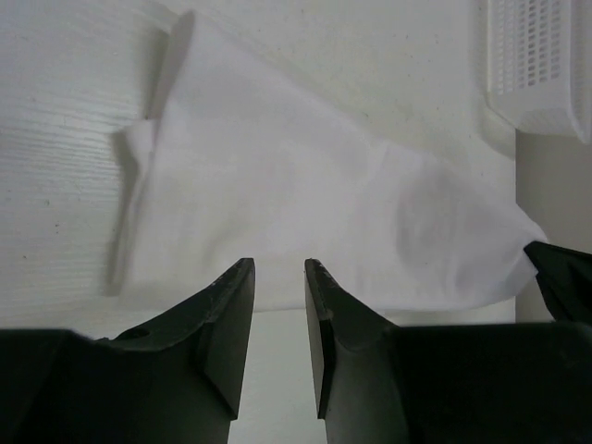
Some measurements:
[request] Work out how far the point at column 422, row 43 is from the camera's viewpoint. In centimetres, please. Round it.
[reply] Roughly 40cm
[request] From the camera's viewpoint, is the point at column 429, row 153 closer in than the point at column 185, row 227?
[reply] No
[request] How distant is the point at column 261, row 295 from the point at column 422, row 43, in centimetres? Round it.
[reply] Roughly 35cm
